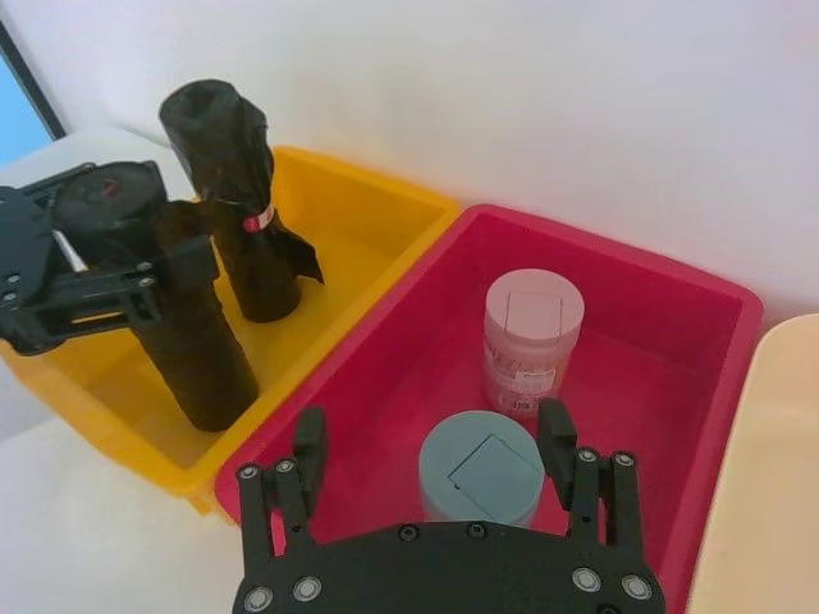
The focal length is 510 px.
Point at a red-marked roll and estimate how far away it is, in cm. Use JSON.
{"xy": [242, 193], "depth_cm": 28.7}
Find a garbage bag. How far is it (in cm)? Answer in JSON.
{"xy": [192, 352], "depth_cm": 25.3}
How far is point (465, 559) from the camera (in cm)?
10.3
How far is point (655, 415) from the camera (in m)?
0.30
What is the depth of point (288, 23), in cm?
35.5
